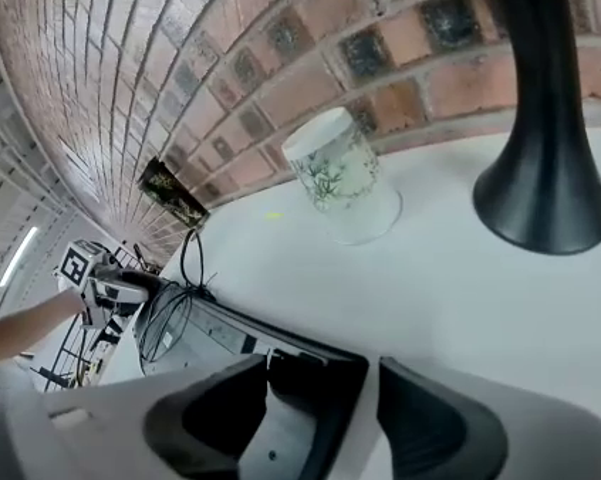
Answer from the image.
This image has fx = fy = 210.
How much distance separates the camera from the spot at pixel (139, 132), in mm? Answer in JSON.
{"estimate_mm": 444}

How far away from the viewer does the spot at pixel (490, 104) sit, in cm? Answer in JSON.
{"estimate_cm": 13.5}

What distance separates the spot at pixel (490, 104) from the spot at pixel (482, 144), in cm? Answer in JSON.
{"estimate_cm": 4.0}

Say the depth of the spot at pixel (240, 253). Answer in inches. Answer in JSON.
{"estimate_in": 11.5}

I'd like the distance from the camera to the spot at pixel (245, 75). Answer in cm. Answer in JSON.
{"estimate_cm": 23.4}

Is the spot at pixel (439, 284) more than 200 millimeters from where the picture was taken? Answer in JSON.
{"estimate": false}

